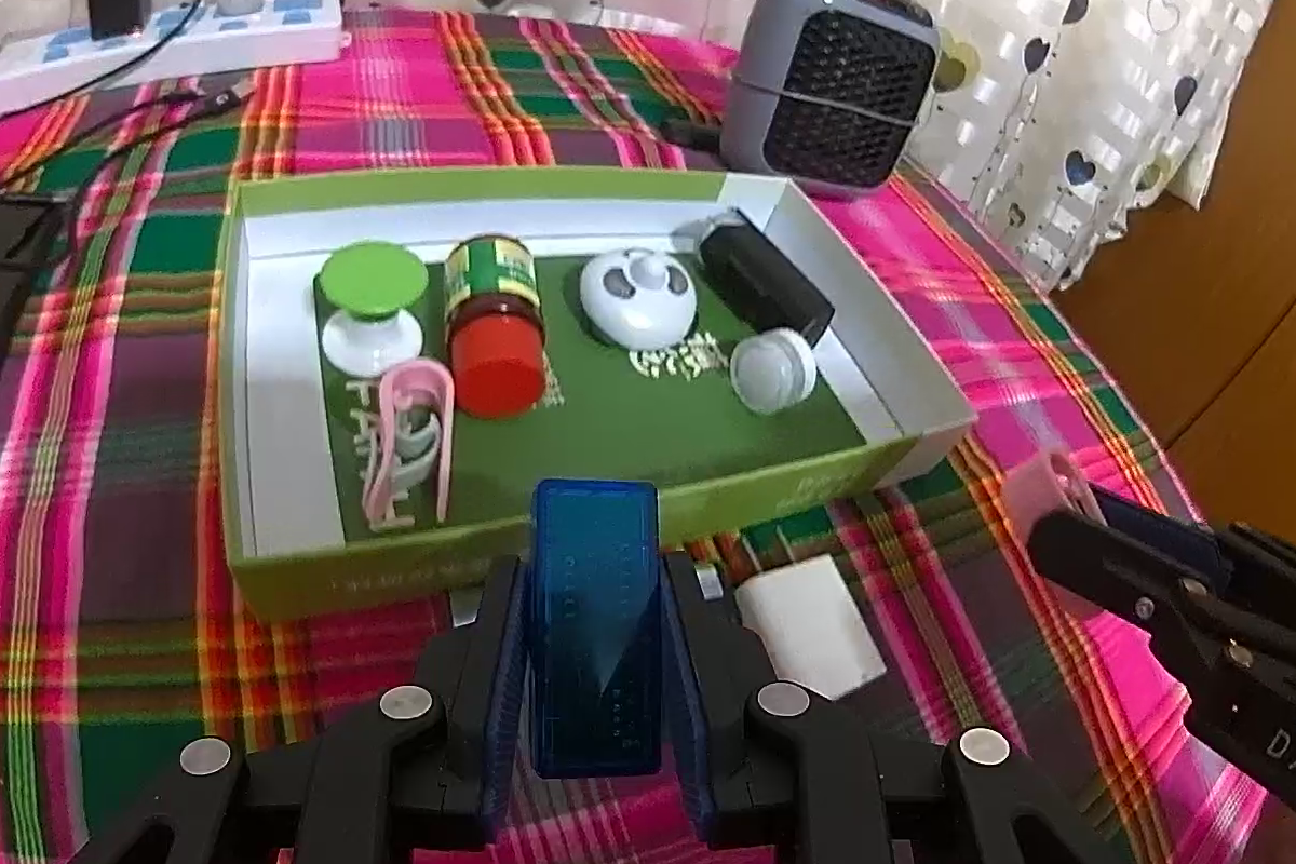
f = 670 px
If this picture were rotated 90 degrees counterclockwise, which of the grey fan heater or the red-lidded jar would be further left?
the grey fan heater
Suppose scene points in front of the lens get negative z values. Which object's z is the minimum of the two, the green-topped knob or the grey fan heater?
the grey fan heater
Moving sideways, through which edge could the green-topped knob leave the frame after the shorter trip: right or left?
left
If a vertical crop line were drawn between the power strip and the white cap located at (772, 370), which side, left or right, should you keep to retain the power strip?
left
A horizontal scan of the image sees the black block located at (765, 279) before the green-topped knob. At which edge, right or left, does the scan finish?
left
